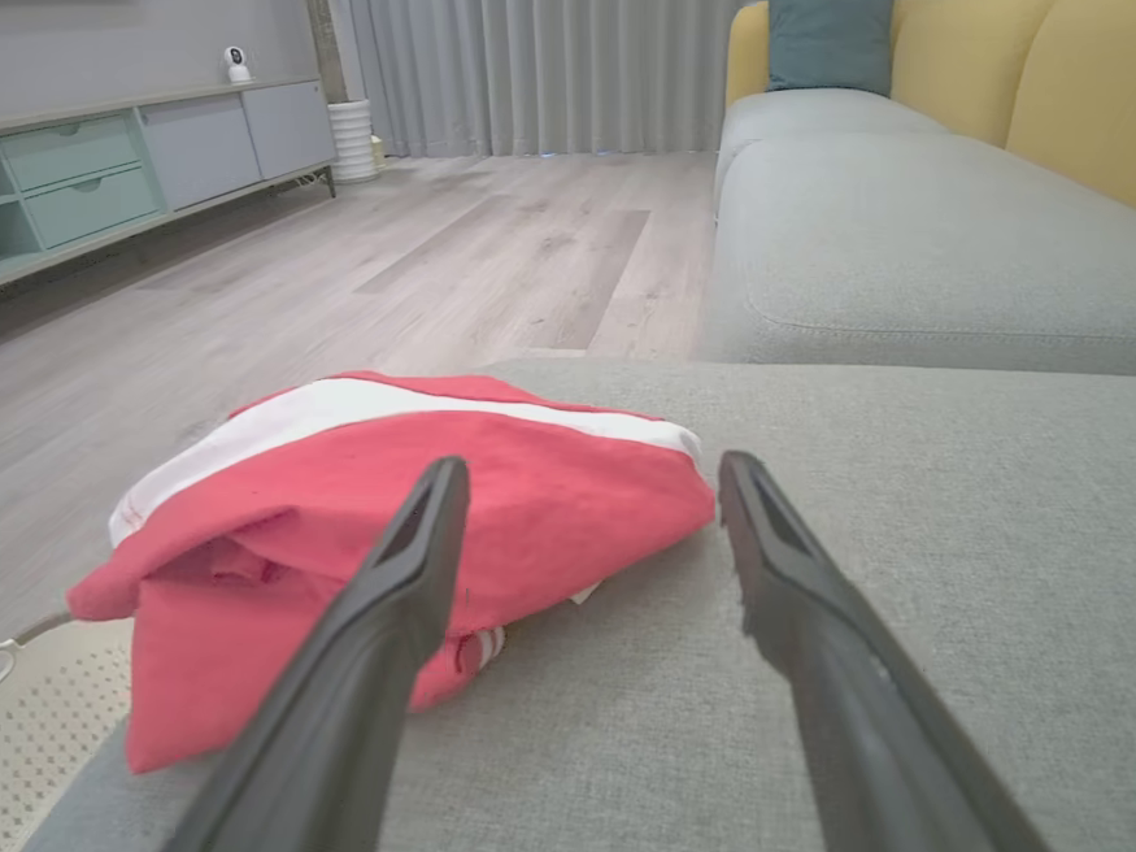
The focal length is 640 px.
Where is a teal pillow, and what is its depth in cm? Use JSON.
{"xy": [830, 9], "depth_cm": 227.0}
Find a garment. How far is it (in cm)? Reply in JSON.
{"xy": [253, 518], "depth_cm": 19.9}
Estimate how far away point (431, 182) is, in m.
3.004
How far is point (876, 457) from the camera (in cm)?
32.5
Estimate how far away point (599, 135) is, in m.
3.506
